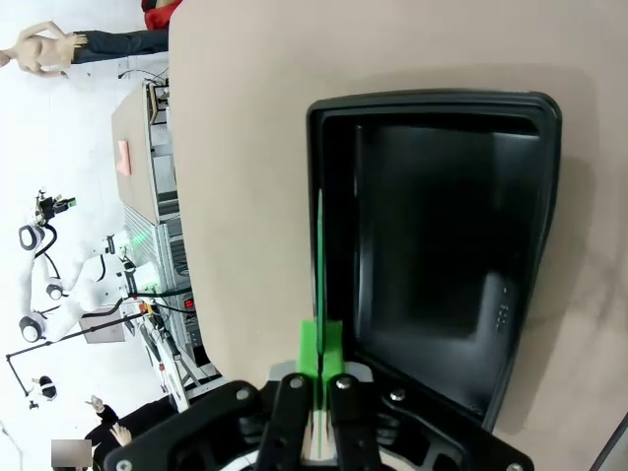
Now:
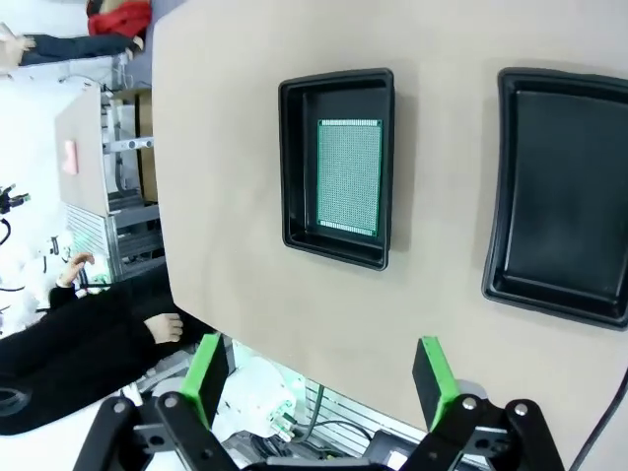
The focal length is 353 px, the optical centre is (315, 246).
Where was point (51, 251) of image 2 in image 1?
[107, 250]
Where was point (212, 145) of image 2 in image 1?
[232, 185]
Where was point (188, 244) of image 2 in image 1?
[215, 301]
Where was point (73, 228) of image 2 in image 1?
[129, 228]
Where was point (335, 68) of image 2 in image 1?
[414, 76]
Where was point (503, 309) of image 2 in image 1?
out of view
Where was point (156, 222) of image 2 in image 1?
hidden
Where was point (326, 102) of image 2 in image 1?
[398, 144]
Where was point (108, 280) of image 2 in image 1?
[159, 290]
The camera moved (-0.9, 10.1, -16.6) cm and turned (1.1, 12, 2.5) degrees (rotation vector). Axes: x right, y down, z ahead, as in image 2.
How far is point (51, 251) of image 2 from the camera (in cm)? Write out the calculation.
Match in image 1: (107, 250)
Lens distortion: too large to triangulate
Depth ≈ 186.3 cm
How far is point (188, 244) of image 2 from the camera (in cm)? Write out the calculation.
Match in image 1: (215, 301)
Lens distortion: small
Without the rotation = (215, 301) rotated by (-1.1, -12, -2.5) degrees = (131, 320)
Disparity in y = 320 - 244 = 76 px
Pixels from centre = 320 - 246 = 74 px
Depth = (focal length · move down - pixels from centre · move ahead) / disparity = (353 · 10.1 - 74 · (-16.6)) / 76 = (3565.3 - (-1228.4)) / 76 = 4793.7 / 76 = 63.1 cm
